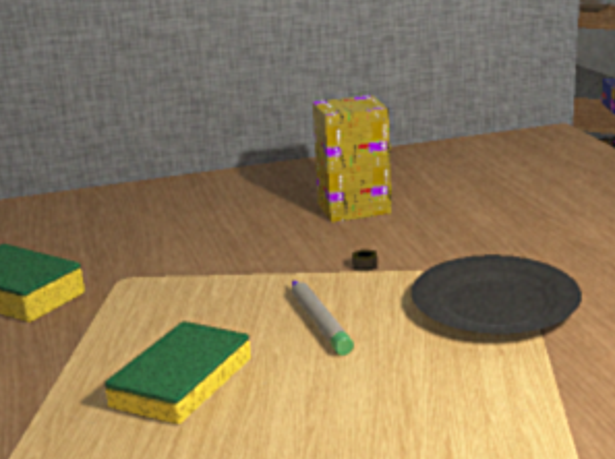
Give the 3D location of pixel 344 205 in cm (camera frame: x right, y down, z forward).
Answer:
(4.3, -2.8, 107.9)

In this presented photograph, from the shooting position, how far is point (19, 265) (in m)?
0.947

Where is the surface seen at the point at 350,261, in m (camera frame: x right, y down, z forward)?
(0.046, 0.034, 0.985)

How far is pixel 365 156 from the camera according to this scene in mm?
1062

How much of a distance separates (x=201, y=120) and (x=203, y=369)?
0.550 meters

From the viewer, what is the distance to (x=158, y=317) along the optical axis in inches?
35.38

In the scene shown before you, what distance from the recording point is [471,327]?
81.0 centimetres

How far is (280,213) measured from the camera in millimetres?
1118

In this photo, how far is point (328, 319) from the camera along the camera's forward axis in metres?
0.836

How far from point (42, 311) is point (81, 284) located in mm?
50

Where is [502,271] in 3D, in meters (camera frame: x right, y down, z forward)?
(0.195, 0.043, 0.918)

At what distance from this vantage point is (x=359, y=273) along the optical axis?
95.5cm

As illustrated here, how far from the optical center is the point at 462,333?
0.829 m

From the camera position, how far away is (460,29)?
4.238 ft
